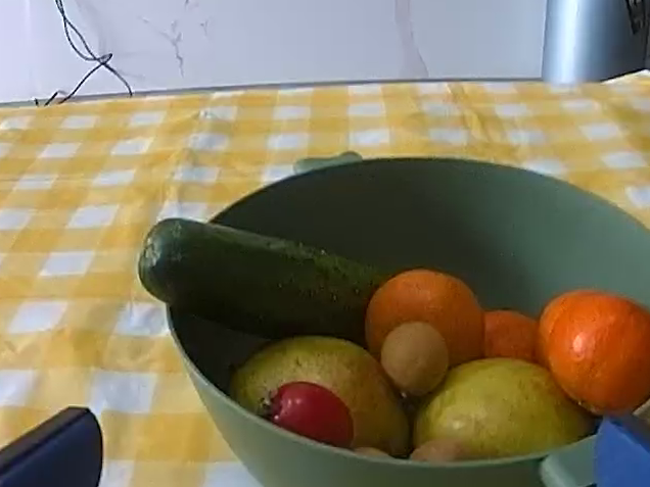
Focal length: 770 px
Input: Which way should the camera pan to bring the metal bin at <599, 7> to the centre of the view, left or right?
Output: right
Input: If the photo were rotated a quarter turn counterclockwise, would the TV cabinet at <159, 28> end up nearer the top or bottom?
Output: bottom
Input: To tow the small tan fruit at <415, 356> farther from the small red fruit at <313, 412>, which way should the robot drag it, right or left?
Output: right
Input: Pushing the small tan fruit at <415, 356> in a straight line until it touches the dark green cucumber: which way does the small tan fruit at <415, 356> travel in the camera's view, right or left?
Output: left
